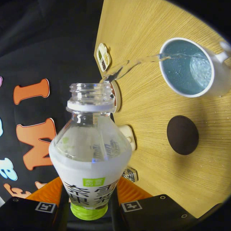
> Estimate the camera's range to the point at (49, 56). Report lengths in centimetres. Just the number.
73.6
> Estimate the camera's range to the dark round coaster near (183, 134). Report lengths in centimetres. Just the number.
24.6
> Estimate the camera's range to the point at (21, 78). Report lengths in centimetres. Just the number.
66.8
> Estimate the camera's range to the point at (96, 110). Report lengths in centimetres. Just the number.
7.4
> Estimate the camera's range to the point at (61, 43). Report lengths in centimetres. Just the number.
77.0
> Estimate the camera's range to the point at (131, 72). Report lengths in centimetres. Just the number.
41.1
